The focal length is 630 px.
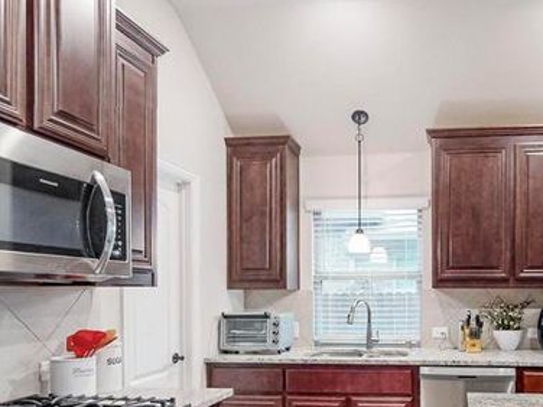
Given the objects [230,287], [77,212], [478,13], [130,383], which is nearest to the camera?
[77,212]

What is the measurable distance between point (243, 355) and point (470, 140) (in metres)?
2.14

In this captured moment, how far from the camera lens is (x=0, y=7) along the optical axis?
187cm

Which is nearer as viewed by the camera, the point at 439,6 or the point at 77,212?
the point at 77,212

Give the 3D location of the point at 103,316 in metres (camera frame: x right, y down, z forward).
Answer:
(-0.77, 0.53, 2.96)

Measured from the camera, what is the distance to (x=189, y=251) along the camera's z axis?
404 cm

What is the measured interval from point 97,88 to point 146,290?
4.89 feet

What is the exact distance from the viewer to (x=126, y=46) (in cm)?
265

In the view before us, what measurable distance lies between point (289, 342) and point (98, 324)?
182 cm

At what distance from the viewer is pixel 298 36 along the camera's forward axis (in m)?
4.23

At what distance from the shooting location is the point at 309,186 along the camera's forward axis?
5.06 meters

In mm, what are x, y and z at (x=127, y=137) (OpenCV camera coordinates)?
(-549, -241, 2583)

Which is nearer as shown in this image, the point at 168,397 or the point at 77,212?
the point at 77,212

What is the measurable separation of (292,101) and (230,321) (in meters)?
1.61

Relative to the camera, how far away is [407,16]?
4.00 m

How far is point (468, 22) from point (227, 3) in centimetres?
146

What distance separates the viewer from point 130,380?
329cm

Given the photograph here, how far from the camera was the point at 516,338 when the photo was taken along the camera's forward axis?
423cm

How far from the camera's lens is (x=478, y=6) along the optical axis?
3871 mm

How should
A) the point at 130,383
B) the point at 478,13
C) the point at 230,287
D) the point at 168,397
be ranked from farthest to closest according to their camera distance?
1. the point at 230,287
2. the point at 478,13
3. the point at 130,383
4. the point at 168,397

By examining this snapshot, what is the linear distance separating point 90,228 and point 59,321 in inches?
28.7

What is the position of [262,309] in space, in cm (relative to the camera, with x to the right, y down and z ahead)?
(-7, 85, 496)

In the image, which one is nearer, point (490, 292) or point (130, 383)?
point (130, 383)
